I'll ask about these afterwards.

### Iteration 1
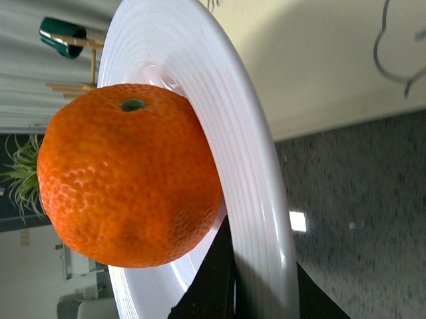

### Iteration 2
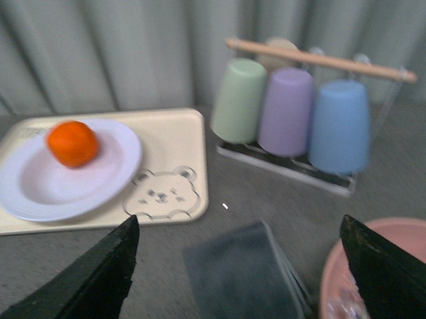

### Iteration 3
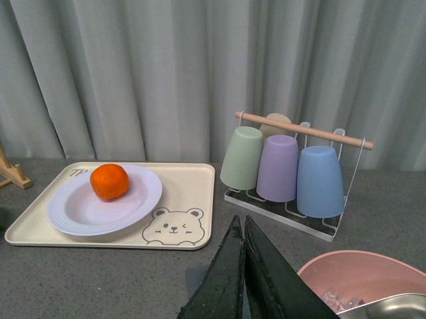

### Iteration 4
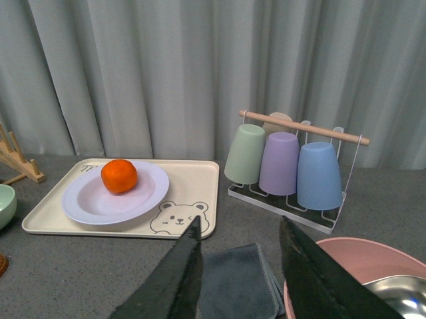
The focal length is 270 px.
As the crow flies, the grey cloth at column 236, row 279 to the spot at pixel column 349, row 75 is 51.8 centimeters.
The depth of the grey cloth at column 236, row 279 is 40.6 centimeters.
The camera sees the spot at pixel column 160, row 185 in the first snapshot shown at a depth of 8.3 centimeters.
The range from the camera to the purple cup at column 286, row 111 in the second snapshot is 35.2 centimeters.
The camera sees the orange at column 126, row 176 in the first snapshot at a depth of 7.9 centimeters.
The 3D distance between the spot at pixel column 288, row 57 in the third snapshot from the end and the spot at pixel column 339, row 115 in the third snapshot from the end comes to 11.1 centimeters.
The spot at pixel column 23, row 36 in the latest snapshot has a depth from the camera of 60.2 centimeters.
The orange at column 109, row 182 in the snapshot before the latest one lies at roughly 54.6 centimeters from the camera.
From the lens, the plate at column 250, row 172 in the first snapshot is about 6.2 centimeters away.
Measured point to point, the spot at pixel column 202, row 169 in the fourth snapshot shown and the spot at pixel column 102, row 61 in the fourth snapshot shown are 35.0 centimeters apart.
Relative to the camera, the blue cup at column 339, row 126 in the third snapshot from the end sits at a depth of 32.8 centimeters.
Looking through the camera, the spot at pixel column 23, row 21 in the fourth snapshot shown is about 58.9 centimeters away.
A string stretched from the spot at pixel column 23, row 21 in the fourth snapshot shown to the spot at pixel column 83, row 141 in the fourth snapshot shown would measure 30.7 centimeters.
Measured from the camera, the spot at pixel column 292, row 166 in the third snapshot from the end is 44.4 centimeters away.
